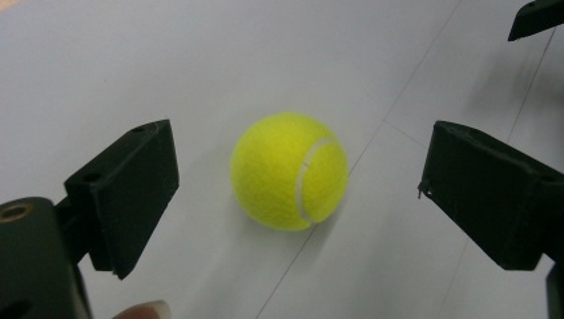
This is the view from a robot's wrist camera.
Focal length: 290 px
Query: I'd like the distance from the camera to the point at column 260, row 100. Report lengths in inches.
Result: Close to 8.8 inches.
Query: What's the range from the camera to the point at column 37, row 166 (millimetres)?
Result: It's 183 millimetres away.
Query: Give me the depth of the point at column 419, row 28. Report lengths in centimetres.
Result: It's 28.2 centimetres away.
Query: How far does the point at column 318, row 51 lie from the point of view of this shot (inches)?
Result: Maybe 10.0 inches.
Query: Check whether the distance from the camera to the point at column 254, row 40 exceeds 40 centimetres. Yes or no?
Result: No.
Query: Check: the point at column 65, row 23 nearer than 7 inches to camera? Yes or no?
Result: No.
